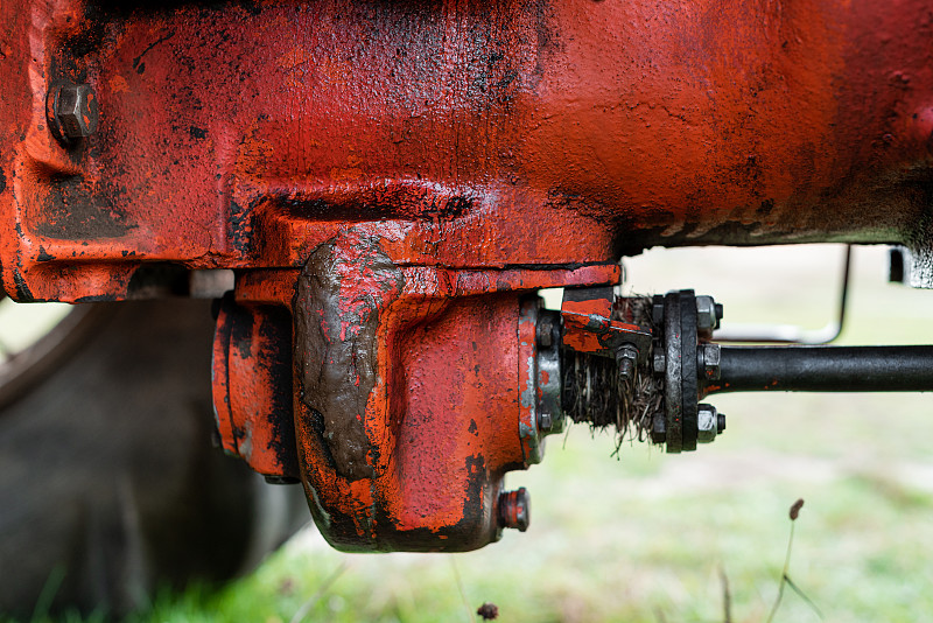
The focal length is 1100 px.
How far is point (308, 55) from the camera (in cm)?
79.6
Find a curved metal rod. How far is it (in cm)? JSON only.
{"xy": [792, 329], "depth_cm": 109.1}
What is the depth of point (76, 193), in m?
0.799
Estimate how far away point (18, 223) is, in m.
0.760
